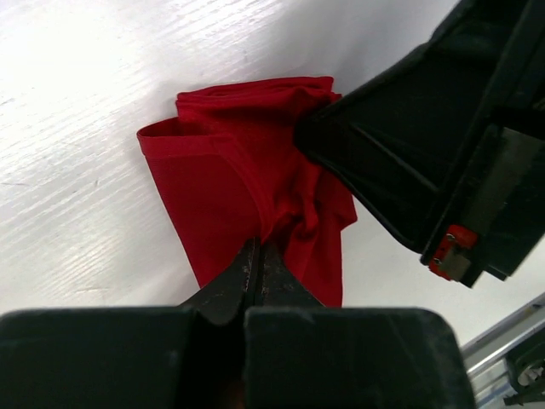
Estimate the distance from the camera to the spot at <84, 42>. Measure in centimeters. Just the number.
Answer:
13
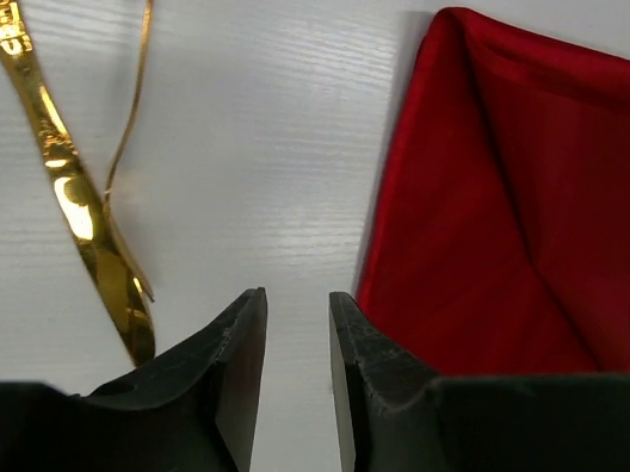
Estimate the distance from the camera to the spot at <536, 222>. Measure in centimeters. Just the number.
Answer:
30
